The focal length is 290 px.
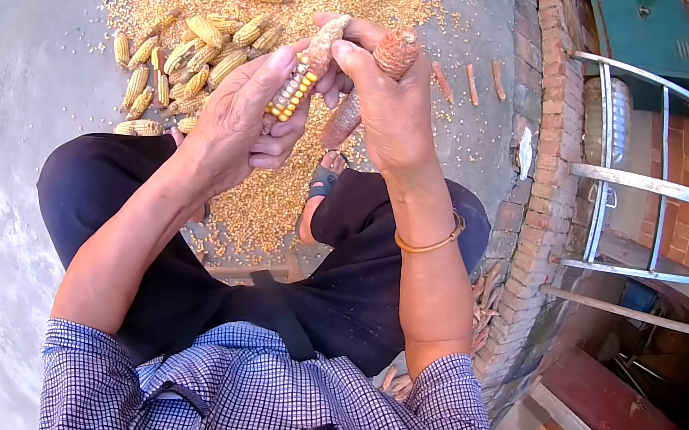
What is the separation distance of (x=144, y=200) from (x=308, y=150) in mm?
537

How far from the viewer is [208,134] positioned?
0.173m

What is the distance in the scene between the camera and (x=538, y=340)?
114.1cm

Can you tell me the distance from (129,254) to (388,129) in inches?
8.86

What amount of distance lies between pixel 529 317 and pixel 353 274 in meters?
1.124

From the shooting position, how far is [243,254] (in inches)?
28.86

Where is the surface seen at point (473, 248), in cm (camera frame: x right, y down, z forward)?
(15.8, 4.1, 32.7)

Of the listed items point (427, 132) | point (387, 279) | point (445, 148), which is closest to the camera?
point (427, 132)

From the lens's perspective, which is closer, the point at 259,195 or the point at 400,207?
the point at 400,207

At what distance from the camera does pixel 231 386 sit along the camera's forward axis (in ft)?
0.756

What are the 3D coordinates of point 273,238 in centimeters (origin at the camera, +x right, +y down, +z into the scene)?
(-18.6, 6.3, 74.6)

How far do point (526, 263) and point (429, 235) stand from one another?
1012mm

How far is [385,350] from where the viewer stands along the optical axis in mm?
369

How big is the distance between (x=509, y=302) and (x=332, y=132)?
1.137m

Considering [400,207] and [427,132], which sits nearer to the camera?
[427,132]

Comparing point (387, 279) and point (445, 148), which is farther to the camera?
point (445, 148)

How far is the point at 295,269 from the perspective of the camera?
663 mm

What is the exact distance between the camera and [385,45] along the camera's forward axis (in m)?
0.155

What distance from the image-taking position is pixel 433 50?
0.741 meters

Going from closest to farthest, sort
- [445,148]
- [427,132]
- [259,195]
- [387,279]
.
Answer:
[427,132] → [387,279] → [259,195] → [445,148]

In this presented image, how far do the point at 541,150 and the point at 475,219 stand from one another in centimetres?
91.4

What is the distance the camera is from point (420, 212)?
9.11 inches

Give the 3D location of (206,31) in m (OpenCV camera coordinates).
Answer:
(-0.281, -0.393, 0.474)
